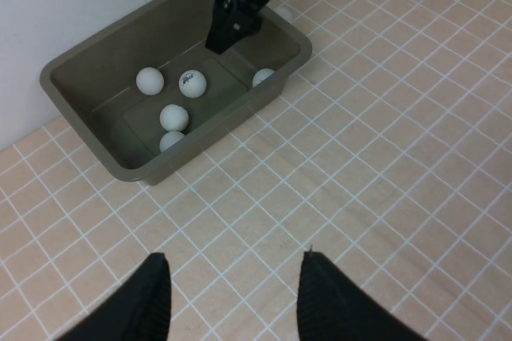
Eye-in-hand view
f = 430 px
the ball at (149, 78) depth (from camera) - 24.3 inches.
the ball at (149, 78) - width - 1.6 inches.
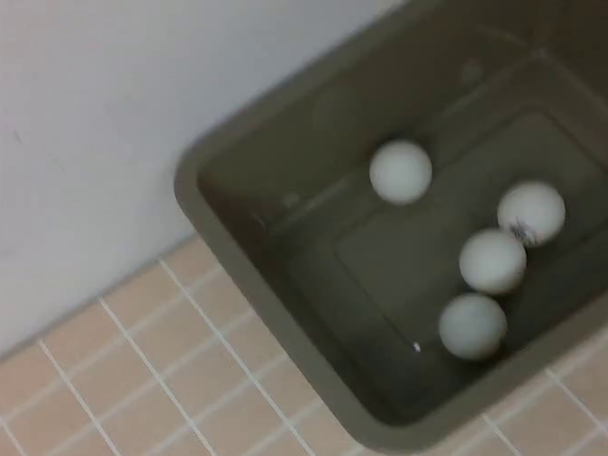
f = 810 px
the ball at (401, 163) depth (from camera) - 20.1 inches.
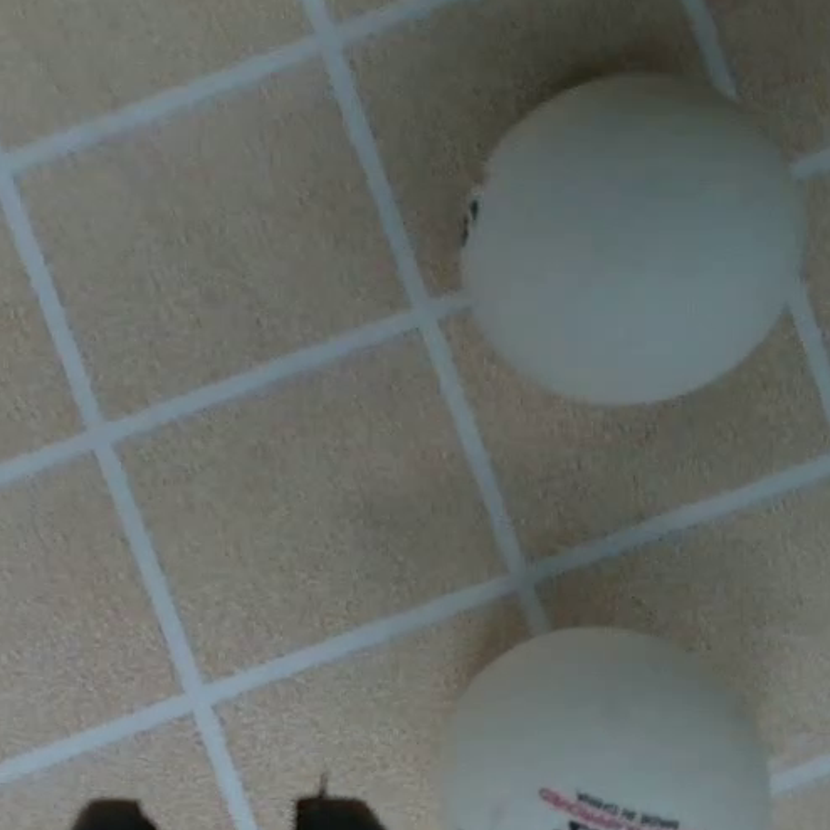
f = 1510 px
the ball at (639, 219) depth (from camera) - 6.7 inches.
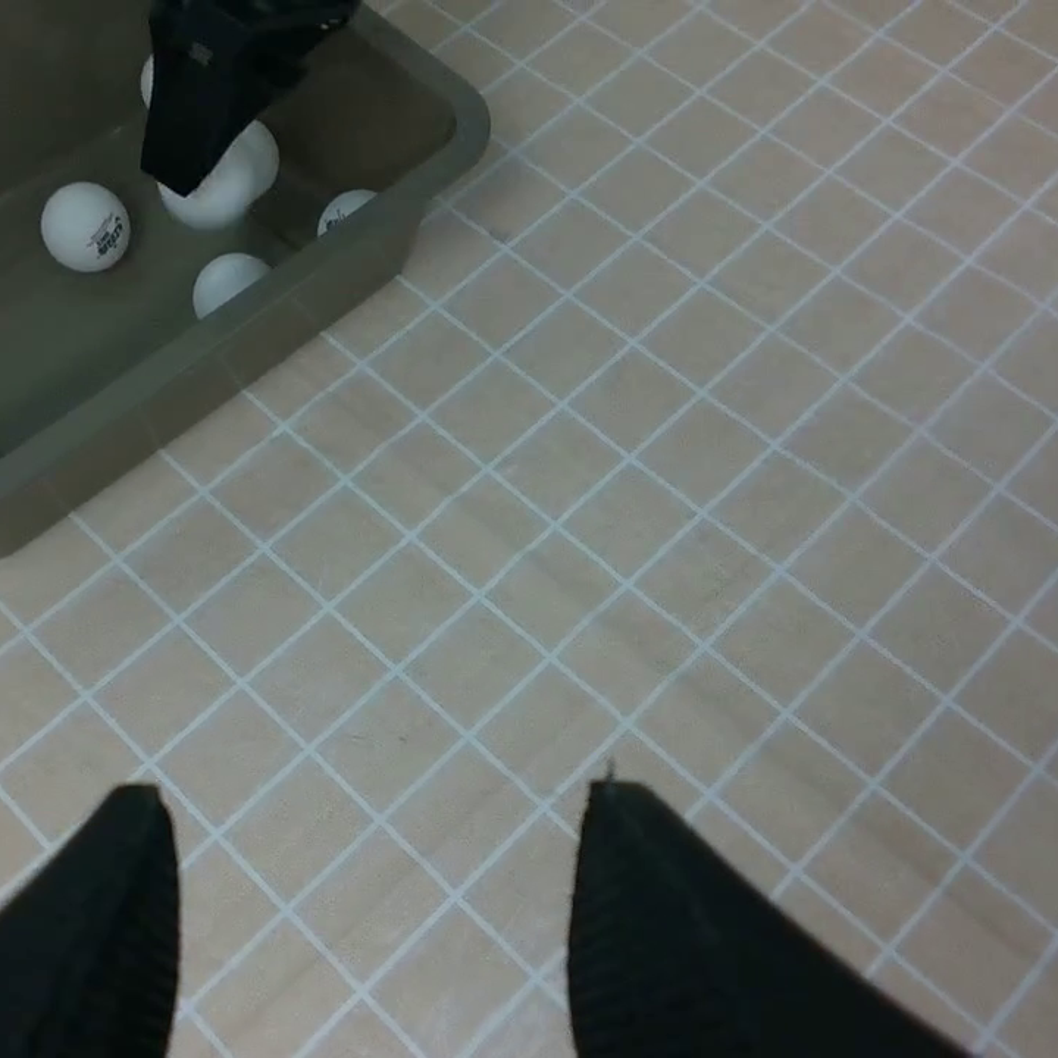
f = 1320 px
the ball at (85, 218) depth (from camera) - 23.5 inches.
